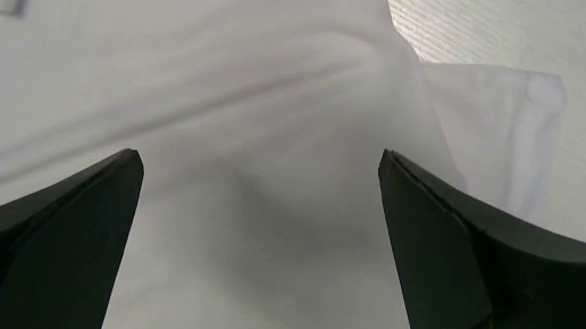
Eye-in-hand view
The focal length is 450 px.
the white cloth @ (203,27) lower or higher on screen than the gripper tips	higher
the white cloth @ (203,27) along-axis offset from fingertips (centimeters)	11
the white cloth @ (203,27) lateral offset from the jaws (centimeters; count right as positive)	-4
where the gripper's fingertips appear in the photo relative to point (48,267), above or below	above
